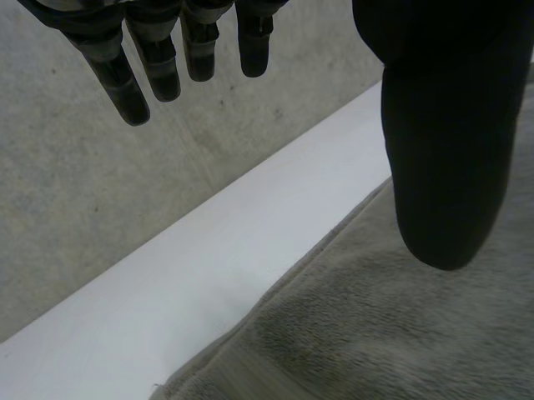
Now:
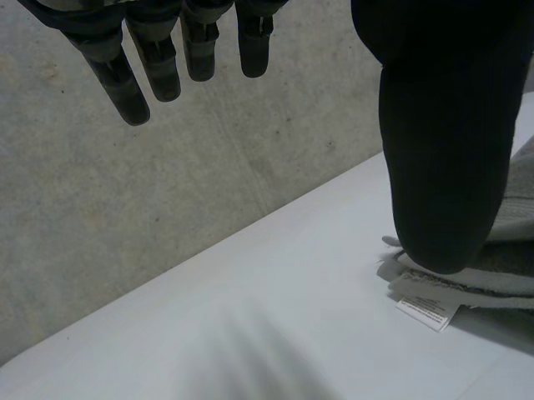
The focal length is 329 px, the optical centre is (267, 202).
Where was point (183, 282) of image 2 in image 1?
[136, 275]
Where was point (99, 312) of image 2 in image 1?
[41, 319]
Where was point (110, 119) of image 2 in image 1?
[20, 97]
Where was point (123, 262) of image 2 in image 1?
[63, 261]
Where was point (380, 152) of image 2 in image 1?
[327, 118]
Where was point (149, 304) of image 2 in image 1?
[100, 304]
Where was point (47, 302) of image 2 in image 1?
out of view
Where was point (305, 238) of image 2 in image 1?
[263, 215]
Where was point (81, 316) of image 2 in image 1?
[19, 327]
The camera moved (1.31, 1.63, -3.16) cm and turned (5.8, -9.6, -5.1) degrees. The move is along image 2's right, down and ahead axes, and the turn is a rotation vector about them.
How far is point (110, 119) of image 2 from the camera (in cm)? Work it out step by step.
In image 1: (20, 97)
Lens distortion: small
With the camera's turn undone = (20, 97) rotated by (-5.8, 9.6, 5.1) degrees = (110, 124)
Parallax in y = 124 - 119 = 5 px, too small to triangulate
Depth ~ 59.3 cm
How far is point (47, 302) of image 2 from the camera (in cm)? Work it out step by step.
In image 1: out of view, so can't triangulate
Depth ~ 57.5 cm
